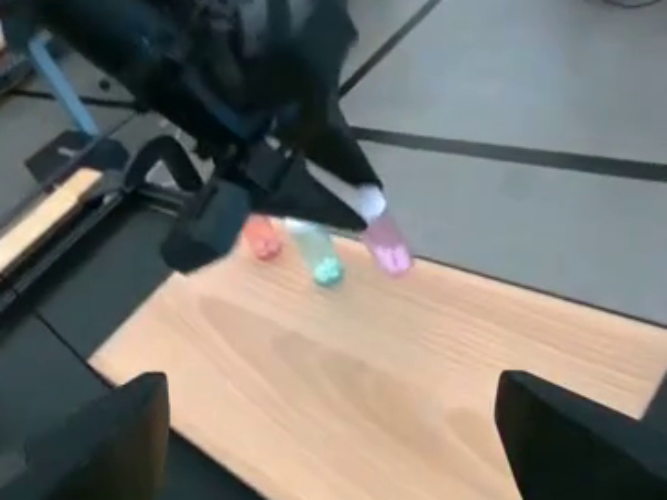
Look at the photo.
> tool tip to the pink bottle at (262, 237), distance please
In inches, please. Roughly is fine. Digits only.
15
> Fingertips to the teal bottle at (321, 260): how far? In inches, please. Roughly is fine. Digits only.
14
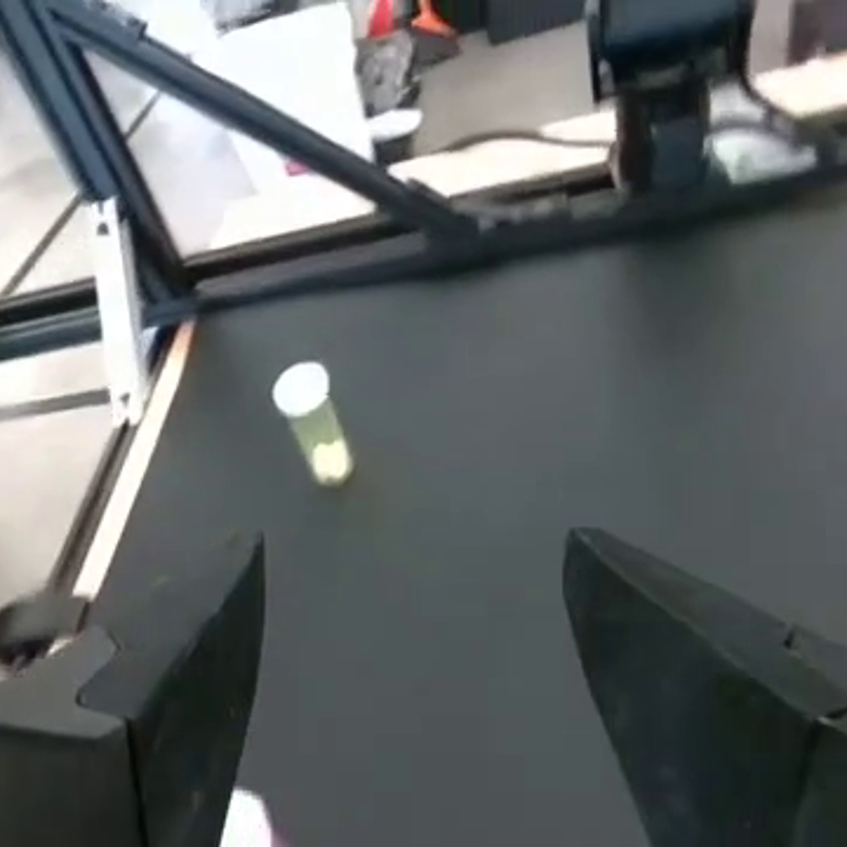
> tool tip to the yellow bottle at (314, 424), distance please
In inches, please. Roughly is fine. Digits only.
11
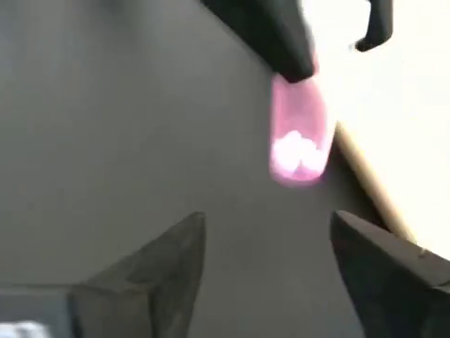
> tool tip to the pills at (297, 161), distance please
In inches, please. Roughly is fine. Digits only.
1
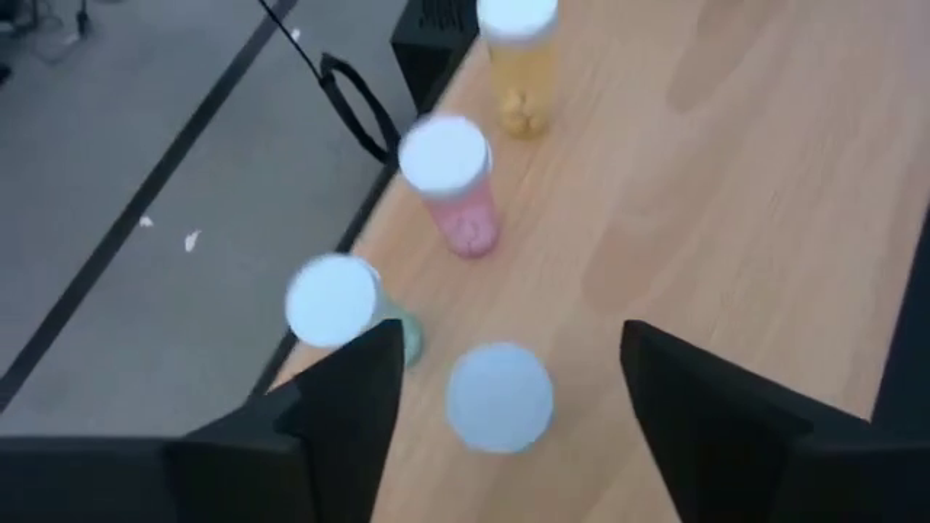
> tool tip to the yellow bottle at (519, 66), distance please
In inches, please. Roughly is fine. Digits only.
4
